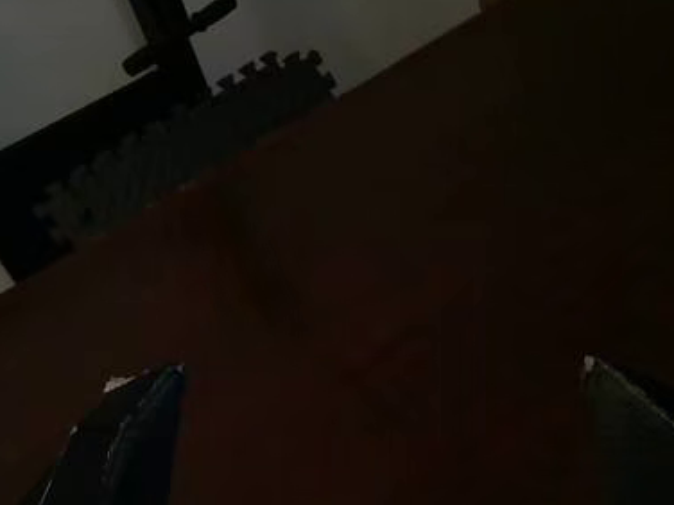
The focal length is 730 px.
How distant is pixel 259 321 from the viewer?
17.34 inches

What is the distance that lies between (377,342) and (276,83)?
1.019m

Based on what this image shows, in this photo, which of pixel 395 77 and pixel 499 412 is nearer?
pixel 499 412

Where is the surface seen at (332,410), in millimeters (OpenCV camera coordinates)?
(-2, 79, 365)

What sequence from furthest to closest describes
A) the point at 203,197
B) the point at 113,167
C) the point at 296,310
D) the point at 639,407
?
the point at 113,167 → the point at 203,197 → the point at 296,310 → the point at 639,407

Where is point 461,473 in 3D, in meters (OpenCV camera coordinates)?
(0.054, 0.096, 0.314)

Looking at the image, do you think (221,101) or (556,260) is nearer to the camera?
(556,260)

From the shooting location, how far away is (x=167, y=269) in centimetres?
51.6

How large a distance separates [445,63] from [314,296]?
12.66 inches

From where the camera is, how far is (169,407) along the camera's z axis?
10.3 cm

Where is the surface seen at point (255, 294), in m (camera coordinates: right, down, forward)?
(-0.052, 0.027, 0.463)

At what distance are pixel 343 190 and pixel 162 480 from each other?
0.449 metres

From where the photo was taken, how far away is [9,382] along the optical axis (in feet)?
1.502

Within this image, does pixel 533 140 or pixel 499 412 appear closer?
pixel 499 412

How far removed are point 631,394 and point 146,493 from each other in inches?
2.58

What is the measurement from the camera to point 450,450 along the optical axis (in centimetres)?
32.6

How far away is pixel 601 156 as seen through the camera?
484 millimetres

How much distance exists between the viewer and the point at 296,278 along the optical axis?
18.32 inches

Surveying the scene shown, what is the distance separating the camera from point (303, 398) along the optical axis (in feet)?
1.238

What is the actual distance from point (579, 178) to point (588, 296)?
0.115m

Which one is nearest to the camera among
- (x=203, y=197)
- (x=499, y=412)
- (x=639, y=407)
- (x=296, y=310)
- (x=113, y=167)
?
(x=639, y=407)

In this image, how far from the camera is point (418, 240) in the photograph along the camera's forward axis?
1.519 ft

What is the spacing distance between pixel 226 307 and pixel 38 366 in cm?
12.8
